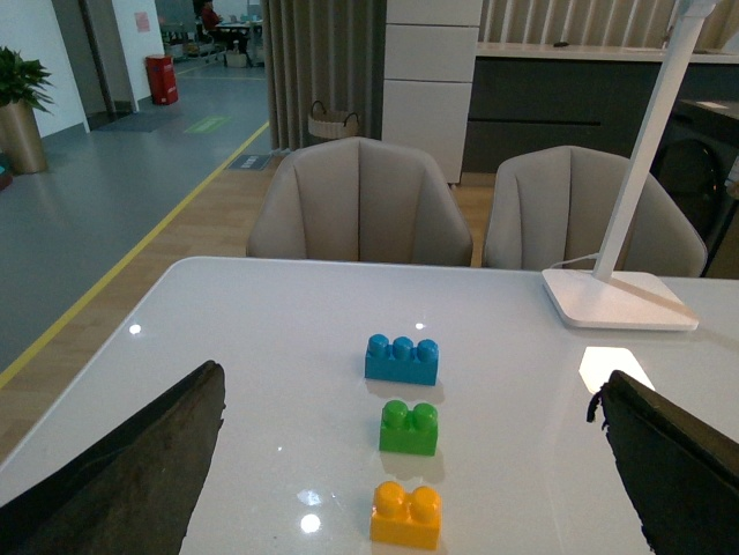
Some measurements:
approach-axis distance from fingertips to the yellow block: 17 cm
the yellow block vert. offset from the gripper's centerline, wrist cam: down 31 cm
